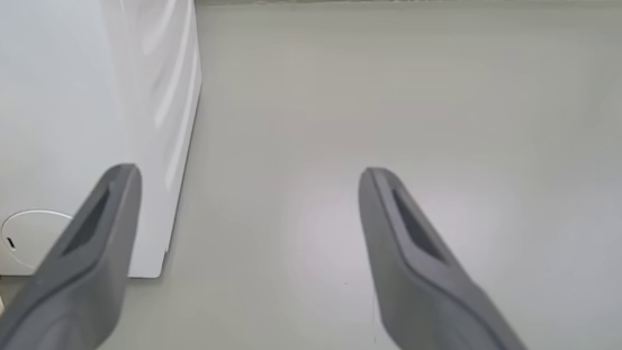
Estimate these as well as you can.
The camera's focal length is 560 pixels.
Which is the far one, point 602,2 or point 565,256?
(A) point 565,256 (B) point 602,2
B
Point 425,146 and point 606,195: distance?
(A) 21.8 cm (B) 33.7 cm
A
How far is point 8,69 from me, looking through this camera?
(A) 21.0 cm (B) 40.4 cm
B
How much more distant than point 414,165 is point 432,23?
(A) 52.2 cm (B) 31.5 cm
B
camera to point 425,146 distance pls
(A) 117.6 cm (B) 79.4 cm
B
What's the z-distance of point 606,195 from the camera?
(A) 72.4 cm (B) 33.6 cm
A
